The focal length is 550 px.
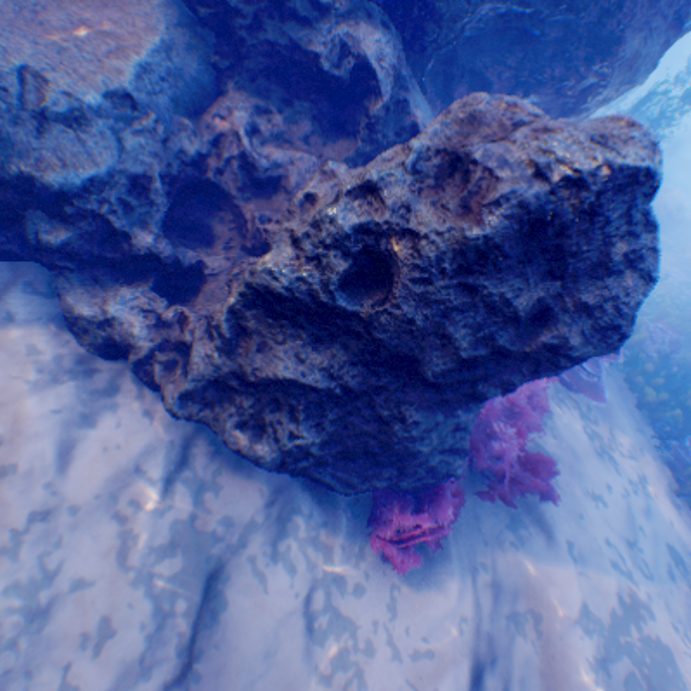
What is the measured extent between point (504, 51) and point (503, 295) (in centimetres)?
435

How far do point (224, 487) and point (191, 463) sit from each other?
0.35m

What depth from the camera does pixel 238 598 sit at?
4679 millimetres

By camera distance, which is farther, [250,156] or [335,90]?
[335,90]

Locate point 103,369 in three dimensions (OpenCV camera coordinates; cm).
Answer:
(-206, 18, 494)

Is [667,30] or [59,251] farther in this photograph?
[667,30]

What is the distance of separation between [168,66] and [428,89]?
3.12 metres

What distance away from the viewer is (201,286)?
207 inches

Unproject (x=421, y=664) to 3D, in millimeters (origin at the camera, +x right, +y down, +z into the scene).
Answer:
(683, 2721, 5124)

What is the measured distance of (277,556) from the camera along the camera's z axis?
195 inches

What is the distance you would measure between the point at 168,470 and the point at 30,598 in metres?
1.19

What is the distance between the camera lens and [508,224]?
10.9 feet

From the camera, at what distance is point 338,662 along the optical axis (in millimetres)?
4819

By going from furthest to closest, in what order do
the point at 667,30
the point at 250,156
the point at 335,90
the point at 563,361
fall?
the point at 667,30 → the point at 335,90 → the point at 250,156 → the point at 563,361

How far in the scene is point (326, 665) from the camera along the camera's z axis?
15.6 ft

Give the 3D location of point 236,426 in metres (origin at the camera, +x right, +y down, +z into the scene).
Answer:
(-0.82, 0.60, 4.41)

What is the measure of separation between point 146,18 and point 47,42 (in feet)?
2.90

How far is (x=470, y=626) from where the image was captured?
545 cm

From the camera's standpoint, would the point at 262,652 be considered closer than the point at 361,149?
Yes

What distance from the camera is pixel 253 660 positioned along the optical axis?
4534mm

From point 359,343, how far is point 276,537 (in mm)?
2048

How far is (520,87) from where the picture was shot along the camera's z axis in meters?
6.79

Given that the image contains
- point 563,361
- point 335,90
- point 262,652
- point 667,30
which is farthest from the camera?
point 667,30
